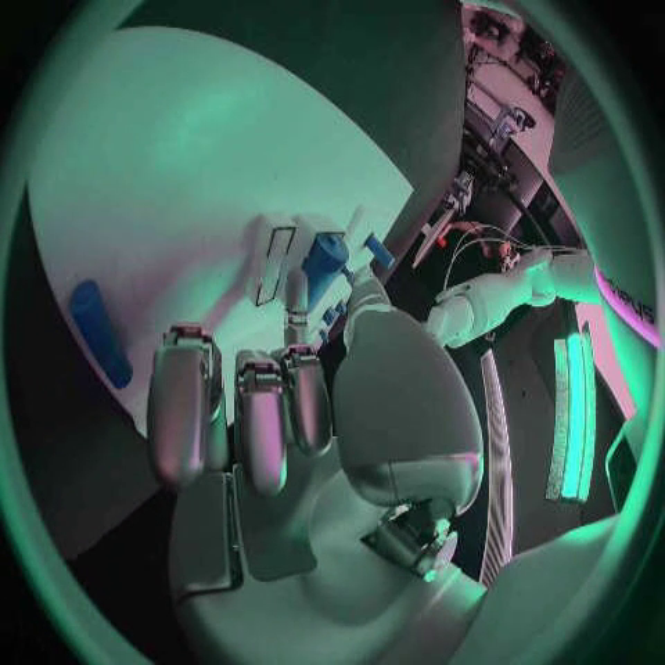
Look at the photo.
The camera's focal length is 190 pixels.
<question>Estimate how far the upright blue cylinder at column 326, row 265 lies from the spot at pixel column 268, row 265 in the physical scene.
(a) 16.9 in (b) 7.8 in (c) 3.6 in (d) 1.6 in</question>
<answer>(d)</answer>
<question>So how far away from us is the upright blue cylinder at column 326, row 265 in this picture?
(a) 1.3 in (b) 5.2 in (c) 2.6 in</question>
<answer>(b)</answer>
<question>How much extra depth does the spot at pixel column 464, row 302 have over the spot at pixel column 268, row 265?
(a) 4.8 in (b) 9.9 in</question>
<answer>(b)</answer>
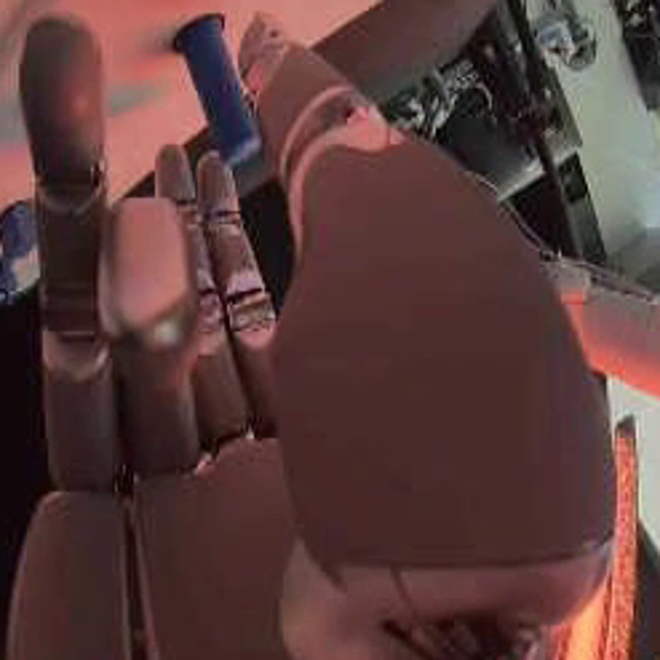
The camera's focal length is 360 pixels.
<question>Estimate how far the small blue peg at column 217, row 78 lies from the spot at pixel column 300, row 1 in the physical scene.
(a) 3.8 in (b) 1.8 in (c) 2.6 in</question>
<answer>(c)</answer>
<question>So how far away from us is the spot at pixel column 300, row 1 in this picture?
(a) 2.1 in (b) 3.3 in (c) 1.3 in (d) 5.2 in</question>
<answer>(d)</answer>
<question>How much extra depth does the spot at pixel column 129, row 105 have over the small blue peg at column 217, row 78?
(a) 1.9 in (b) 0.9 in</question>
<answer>(b)</answer>
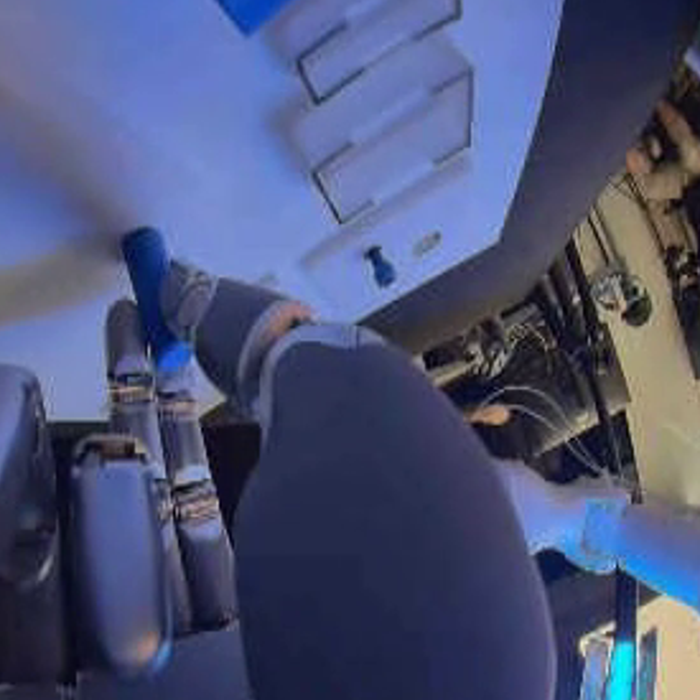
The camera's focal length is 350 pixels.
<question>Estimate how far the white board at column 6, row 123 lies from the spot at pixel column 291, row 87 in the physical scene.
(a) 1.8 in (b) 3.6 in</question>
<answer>(b)</answer>
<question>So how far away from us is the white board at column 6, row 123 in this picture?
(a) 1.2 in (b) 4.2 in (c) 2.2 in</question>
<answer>(c)</answer>
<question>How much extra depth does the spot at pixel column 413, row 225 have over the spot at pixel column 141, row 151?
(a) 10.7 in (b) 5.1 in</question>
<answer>(b)</answer>
